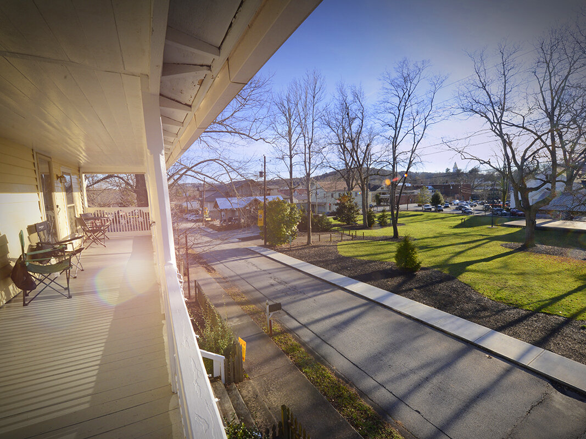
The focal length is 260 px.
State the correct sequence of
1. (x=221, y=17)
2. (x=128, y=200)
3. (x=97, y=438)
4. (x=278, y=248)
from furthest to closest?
1. (x=128, y=200)
2. (x=278, y=248)
3. (x=97, y=438)
4. (x=221, y=17)

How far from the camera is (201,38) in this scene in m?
1.91

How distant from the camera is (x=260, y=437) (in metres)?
3.01

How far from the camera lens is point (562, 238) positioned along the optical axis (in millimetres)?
18187

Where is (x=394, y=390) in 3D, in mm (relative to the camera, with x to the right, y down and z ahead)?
(1744, 2960, 4481)

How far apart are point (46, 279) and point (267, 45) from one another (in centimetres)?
617

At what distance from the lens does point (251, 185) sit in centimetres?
792

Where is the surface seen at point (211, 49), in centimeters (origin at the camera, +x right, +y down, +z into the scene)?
(-62, -129, 198)

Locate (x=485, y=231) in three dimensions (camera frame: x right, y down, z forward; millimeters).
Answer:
(16117, 1046, 21751)

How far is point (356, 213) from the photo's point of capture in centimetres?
2646

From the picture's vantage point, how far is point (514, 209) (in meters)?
34.2

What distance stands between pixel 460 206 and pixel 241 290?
43.7 metres

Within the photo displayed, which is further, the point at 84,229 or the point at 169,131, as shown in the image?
the point at 84,229

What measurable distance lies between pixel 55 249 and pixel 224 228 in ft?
81.5

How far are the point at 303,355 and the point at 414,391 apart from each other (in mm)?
2112

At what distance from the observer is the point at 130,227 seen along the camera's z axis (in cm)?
1110

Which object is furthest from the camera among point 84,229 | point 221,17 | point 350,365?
point 84,229

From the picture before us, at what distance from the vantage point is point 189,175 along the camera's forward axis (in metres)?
7.93

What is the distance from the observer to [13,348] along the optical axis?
9.75 feet

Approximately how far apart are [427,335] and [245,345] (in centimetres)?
424

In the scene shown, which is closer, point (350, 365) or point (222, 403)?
point (222, 403)

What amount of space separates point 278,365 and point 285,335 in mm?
1145
